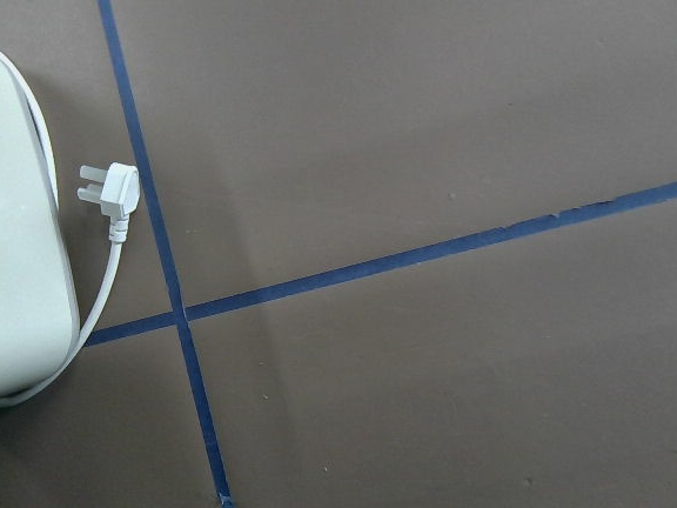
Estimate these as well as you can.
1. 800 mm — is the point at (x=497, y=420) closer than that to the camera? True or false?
True.
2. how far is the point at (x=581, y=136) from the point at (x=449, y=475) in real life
Close to 238 mm.
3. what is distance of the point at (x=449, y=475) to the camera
The camera is 364 mm from the point at (x=449, y=475).
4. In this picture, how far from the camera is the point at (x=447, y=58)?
366 mm from the camera.
